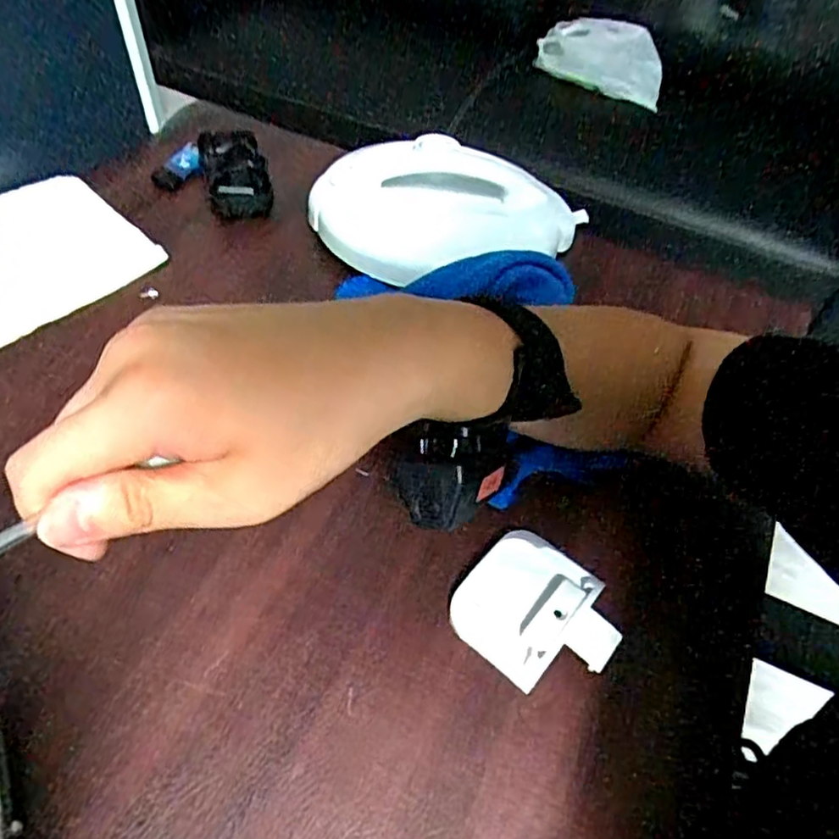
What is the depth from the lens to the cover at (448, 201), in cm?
63.2
